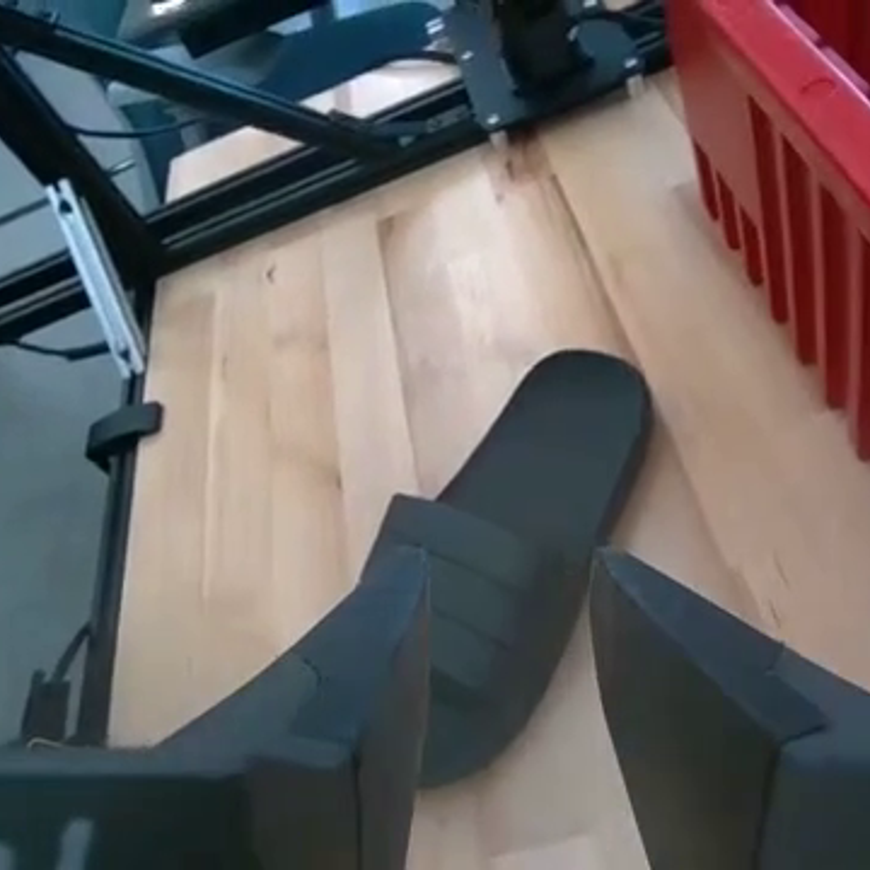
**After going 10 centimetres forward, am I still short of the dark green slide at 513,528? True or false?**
True

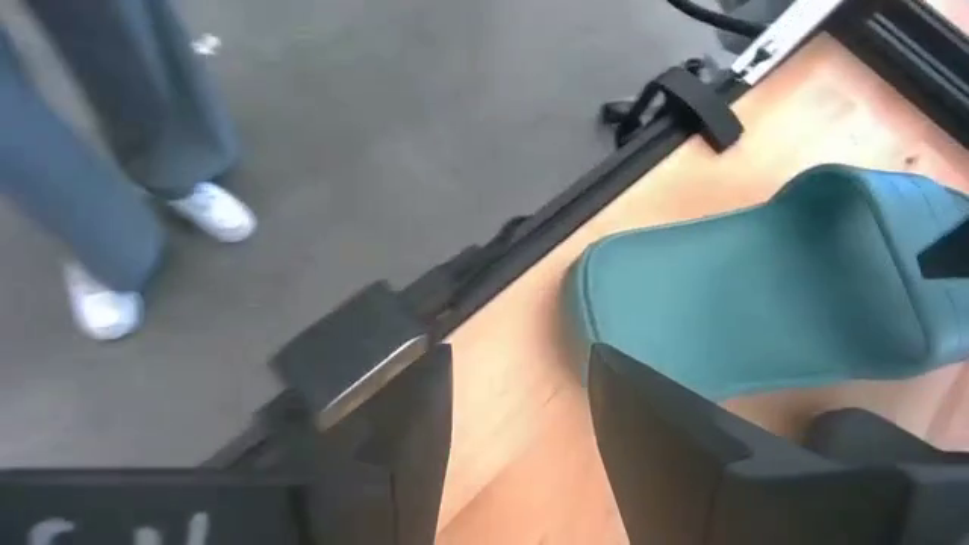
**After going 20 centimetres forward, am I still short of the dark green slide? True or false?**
False

